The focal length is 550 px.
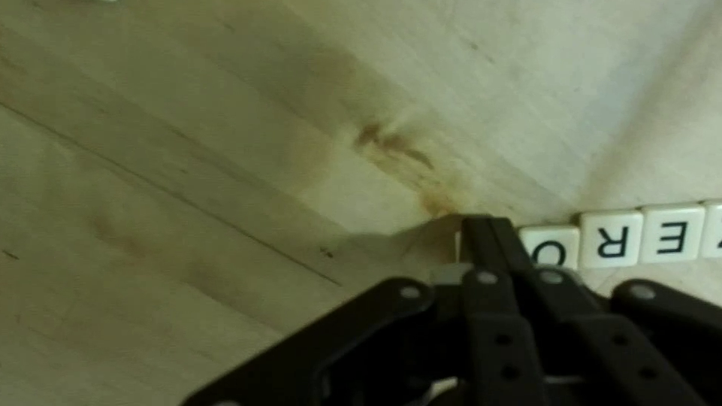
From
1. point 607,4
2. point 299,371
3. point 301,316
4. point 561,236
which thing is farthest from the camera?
point 301,316

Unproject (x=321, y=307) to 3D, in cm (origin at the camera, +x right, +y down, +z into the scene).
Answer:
(-1.3, 3.5, 18.8)

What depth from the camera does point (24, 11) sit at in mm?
149

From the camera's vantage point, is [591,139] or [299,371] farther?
[591,139]

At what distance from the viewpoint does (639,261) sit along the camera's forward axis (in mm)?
171

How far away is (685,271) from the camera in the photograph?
177 mm

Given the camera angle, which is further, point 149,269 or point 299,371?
point 149,269

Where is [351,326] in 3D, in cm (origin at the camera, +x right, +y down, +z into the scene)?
(-0.2, 2.4, 10.8)

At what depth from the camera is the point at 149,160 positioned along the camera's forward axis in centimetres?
16.7

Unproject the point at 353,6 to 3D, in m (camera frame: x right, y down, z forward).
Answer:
(-0.002, -0.052, 0.146)

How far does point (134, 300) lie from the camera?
0.619ft

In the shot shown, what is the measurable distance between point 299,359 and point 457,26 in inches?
3.80

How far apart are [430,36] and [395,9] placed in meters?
0.012

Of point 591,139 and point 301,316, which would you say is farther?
point 301,316

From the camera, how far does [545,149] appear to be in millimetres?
161

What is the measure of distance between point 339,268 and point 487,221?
0.051 meters

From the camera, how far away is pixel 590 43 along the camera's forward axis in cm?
14.7

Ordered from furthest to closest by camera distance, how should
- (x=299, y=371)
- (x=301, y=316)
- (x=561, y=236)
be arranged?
(x=301, y=316) → (x=561, y=236) → (x=299, y=371)

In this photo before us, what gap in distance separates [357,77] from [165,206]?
7.2 centimetres

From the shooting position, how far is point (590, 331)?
0.098 meters

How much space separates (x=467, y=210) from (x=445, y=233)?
1.0 centimetres

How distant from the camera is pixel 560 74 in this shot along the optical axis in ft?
0.497

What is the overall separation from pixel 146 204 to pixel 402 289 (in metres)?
0.094
